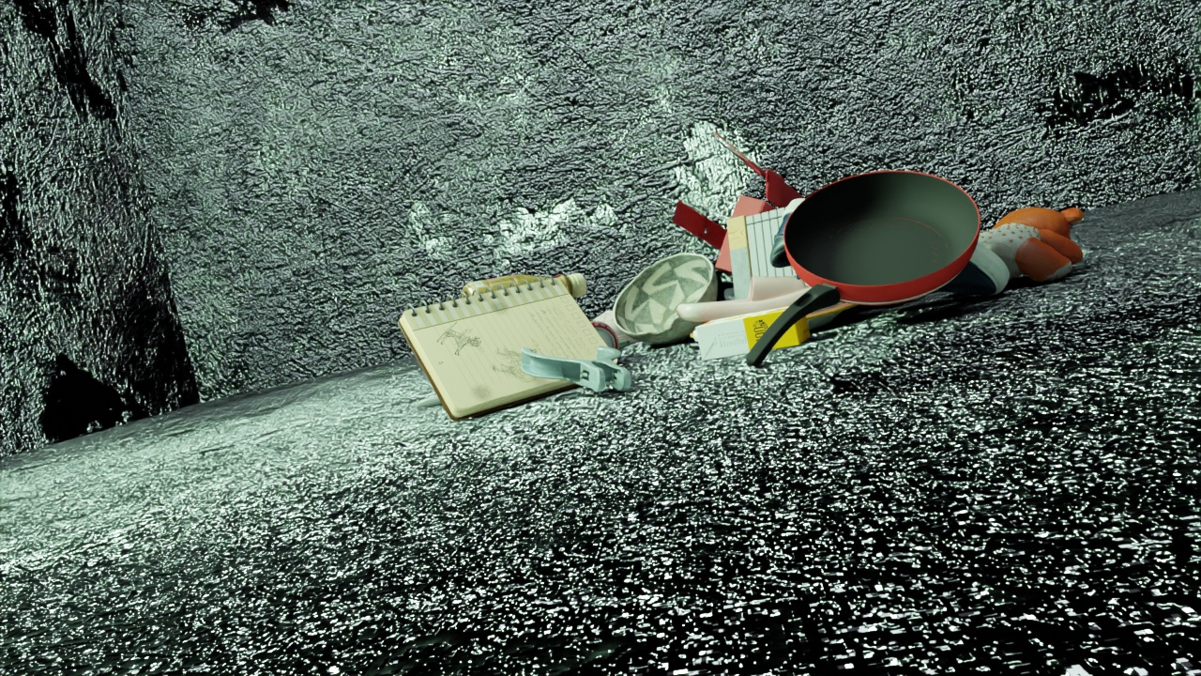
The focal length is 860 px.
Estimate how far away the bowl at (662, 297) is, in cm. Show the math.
Edges: (616, 298), (718, 297)
Actual size across the view ≈ 16.0 cm
Size in the image = √((718 − 616)² + (298 − 297)²) = 102 px
Distance = focal length × actual size / size in the image = 860 × 16.0 / 102 = 134.9 cm
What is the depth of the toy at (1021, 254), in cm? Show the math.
Edges: (942, 289), (1083, 256)
Actual size across the view ≈ 18.6 cm
Size in the image = √((1083 − 942)² + (289 − 256)²) = 145 px
Distance = focal length × actual size / size in the image = 860 × 18.6 / 145 = 110.3 cm
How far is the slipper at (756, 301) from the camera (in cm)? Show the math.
Edges: (676, 310), (808, 286)
Actual size across the view ≈ 18.5 cm
Size in the image = √((808 − 676)² + (310 − 286)²) = 134 px
Distance = focal length × actual size / size in the image = 860 × 18.5 / 134 = 118.7 cm
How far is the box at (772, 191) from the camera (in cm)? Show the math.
Edges: (720, 132), (720, 269)
Actual size across the view ≈ 23.7 cm
Size in the image = 269 − 132 = 137 px
Distance = focal length × actual size / size in the image = 860 × 23.7 / 137 = 148.8 cm
